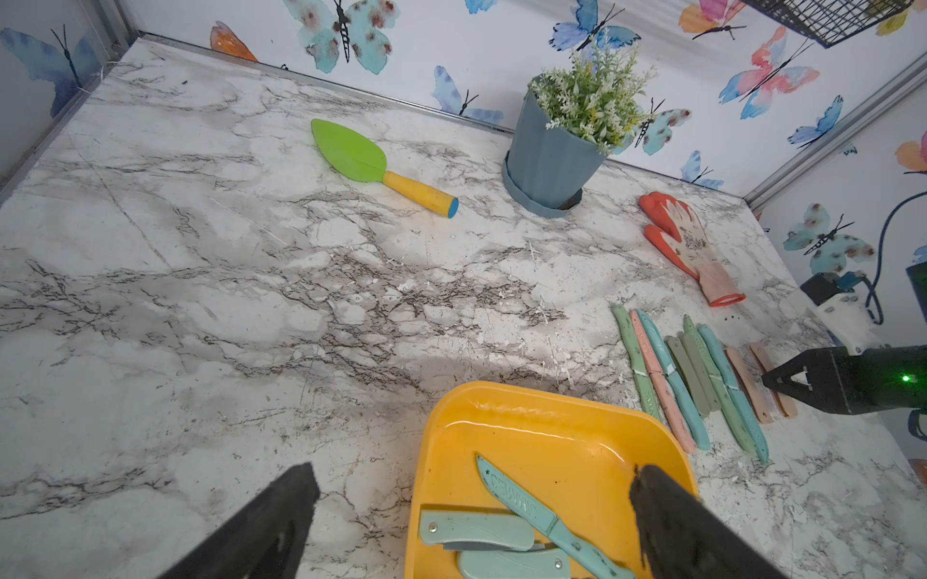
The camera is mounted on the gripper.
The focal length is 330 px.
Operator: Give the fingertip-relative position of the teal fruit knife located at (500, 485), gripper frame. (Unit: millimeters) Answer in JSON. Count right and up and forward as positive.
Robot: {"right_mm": 28, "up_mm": -177, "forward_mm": 119}
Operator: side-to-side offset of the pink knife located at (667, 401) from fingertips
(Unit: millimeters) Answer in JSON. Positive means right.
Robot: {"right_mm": 230}
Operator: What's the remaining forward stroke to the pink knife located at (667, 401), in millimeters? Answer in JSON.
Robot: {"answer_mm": 220}
